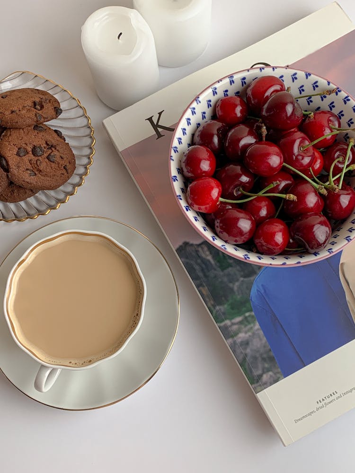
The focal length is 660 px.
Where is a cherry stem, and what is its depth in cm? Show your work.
Location: (248, 194)
Edge pixels: (219, 201), (279, 183)
Size in pixels = √((279 - 219)² + (201 - 183)²) = 63 px
Real size ≈ 4.3 cm
Distance from the camera = focal length · real size / size in pixels = 660 · 4.3 / 63 = 45.0 cm
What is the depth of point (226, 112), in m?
0.477
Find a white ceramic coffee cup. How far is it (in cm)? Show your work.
Location: (48, 368)
Edge pixels: (34, 387), (100, 232)
Size in pixels = √((100 - 34)² + (387 - 232)²) = 168 px
Real size ≈ 12.0 cm
Distance from the camera = focal length · real size / size in pixels = 660 · 12.0 / 168 = 47.1 cm
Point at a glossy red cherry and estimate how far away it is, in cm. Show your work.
Location: (311, 231)
Edge pixels: (292, 223), (329, 239)
Size in pixels = √((329 - 292)² + (239 - 223)²) = 40 px
Real size ≈ 2.7 cm
Distance from the camera = focal length · real size / size in pixels = 660 · 2.7 / 40 = 44.6 cm
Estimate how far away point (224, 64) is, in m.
0.551
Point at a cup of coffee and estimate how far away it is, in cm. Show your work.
Location: (73, 302)
Edge pixels: (35, 387), (114, 240)
Size in pixels = √((114 - 35)² + (387 - 240)²) = 167 px
Real size ≈ 12.5 cm
Distance from the camera = focal length · real size / size in pixels = 660 · 12.5 / 167 = 49.4 cm
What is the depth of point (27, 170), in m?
0.493
